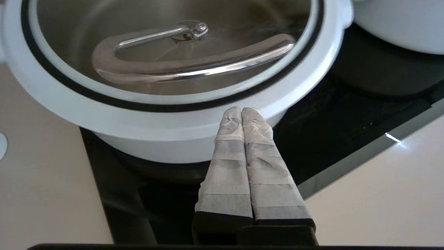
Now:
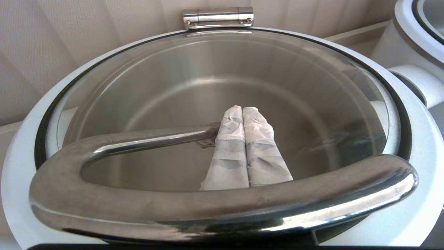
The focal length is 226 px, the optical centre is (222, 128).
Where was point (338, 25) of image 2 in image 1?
out of view
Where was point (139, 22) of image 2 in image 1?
out of view
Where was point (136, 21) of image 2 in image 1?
out of view
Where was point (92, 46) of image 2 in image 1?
out of view
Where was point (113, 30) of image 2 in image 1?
out of view
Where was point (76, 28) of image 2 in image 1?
out of view
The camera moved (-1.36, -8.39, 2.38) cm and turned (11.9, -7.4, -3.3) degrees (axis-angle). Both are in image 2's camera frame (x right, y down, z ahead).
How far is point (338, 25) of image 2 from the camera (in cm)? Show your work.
Match in image 1: out of view, so can't triangulate
Depth: about 45.4 cm
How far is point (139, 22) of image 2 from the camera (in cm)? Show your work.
Match in image 1: out of view, so can't triangulate
Depth: about 31.6 cm
